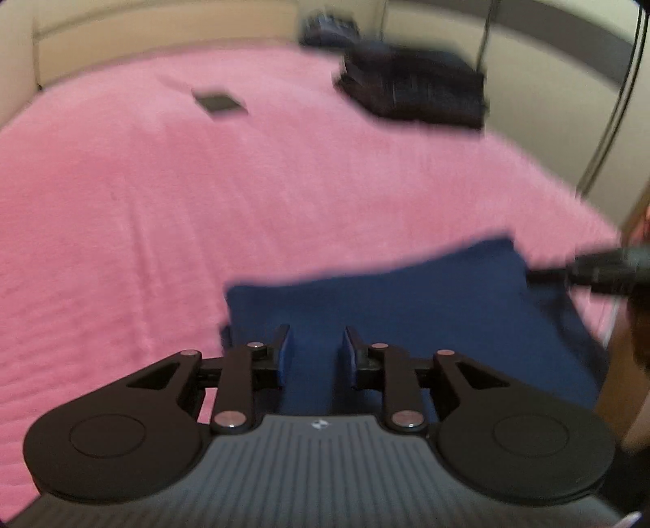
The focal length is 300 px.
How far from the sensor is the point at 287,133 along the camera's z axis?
1.487 feet

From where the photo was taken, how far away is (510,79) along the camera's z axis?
1.24 m

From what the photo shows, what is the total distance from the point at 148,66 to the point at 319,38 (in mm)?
1219

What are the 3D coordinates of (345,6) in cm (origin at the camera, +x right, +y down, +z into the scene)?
(17.8, -190.6, 162.8)

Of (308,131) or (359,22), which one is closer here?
(308,131)

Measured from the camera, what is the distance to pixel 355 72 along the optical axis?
0.61 m

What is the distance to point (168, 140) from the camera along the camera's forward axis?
0.40 m

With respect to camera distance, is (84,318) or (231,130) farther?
(231,130)

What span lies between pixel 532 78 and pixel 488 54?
33.3cm

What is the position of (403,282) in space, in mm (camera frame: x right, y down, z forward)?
(65, 17, 230)

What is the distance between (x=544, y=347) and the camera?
0.690ft

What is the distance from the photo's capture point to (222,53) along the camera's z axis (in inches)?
38.27

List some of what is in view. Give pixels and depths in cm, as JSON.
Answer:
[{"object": "pink bed", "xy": [203, 195], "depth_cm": 31.3}]

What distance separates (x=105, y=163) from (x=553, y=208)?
2.536ft

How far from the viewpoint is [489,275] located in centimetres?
26.5

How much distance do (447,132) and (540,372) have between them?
21.86 inches

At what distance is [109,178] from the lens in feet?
1.05
